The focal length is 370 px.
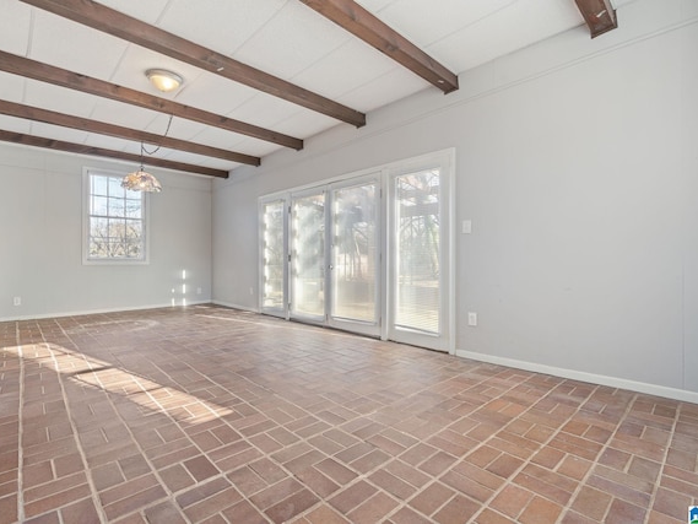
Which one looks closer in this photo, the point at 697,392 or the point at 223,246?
the point at 697,392

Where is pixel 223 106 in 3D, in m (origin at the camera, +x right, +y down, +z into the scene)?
(-1.45, -1.80, 4.24)

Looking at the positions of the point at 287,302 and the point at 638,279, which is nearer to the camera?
the point at 638,279

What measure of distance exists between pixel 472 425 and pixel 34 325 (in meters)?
5.90

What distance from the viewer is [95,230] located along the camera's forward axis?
6287 mm

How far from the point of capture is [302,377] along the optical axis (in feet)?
9.72

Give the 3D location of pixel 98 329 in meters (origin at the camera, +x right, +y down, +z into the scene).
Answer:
(-3.33, 0.90, 4.84)

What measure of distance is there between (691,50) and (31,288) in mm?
8079

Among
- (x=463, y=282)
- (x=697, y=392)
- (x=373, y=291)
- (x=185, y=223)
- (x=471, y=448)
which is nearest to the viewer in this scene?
(x=471, y=448)

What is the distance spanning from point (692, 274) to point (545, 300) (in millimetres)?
920

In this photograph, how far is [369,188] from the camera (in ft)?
14.9

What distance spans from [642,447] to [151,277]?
726cm

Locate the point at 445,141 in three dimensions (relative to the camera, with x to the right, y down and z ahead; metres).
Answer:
(0.98, -1.21, 3.74)

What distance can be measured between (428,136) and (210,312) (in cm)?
474

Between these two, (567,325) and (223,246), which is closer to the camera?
(567,325)

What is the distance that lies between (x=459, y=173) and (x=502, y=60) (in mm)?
1015

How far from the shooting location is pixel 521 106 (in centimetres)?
320

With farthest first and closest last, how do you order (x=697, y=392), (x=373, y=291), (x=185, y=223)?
(x=185, y=223)
(x=373, y=291)
(x=697, y=392)

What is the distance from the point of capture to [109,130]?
15.7 feet

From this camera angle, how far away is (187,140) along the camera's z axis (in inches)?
217

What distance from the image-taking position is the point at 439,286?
149 inches

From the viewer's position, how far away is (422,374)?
3.03 metres

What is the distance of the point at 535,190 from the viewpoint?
10.3 feet
